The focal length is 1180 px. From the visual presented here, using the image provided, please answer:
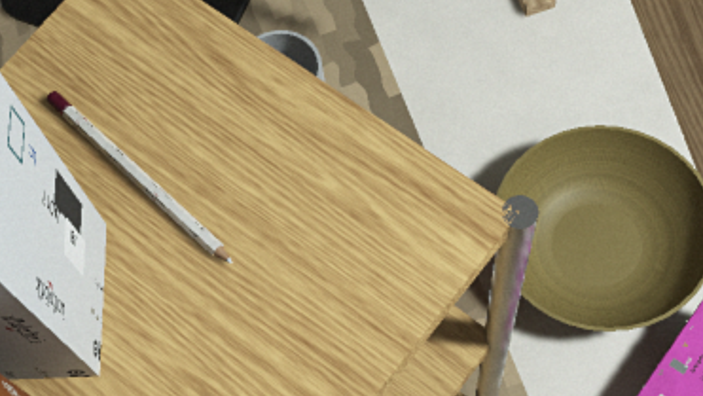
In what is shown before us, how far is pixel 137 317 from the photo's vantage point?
1.709 ft

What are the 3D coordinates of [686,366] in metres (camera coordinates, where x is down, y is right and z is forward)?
(0.123, 0.243, 0.863)

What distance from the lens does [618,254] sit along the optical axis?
943 mm

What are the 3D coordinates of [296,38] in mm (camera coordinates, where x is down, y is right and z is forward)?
(-125, -44, 936)

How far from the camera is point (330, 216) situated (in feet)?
1.751

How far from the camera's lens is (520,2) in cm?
104.0

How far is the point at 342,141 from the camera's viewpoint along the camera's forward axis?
0.548 metres

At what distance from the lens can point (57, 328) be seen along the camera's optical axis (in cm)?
45.4

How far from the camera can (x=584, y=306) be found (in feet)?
3.020

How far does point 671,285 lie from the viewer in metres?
0.913

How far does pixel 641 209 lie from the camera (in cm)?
95.5
